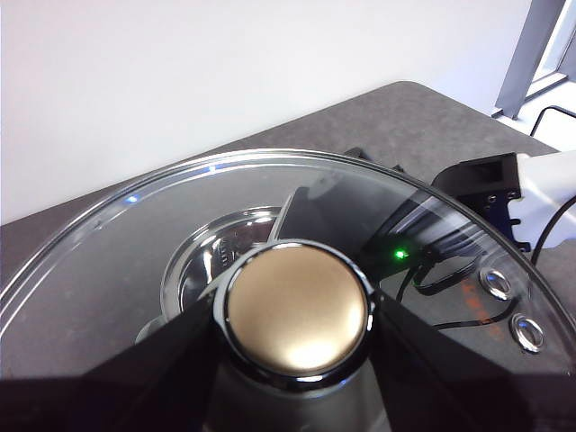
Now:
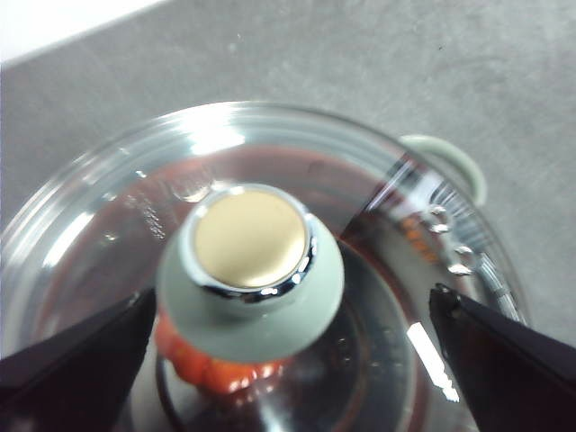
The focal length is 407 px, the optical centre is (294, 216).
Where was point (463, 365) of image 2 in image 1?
on the gripper
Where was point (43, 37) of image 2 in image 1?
[151, 164]
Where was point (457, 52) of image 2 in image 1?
hidden
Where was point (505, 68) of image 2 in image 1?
hidden
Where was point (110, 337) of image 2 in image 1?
on the gripper
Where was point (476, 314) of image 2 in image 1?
on the gripper
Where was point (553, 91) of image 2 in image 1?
hidden
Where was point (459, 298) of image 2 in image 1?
on the gripper
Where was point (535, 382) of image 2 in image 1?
on the gripper
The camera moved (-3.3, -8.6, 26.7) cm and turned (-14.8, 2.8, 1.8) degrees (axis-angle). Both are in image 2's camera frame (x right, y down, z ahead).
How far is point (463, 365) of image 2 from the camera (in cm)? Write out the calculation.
Same point in image 1: it moves with the camera, so can't triangulate
Depth by eye ≈ 11.3 cm
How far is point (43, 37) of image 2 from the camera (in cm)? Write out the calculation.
Same point in image 1: (151, 164)
Lens distortion: small
With the camera's turn undone = (151, 164) rotated by (14.8, -2.8, -1.8) degrees = (114, 54)
Disparity in x = 114 − 43 = 71 px
Pixels from centre = 114 − 294 = -180 px
Depth = (focal length × move right − pixels from centre × move ahead) ÷ disparity = (407 × (-3.3) − (-180) × 26.7) ÷ 71 = (-1343.1 − (-4806)) ÷ 71 = 3462.9 ÷ 71 = 48.8 cm
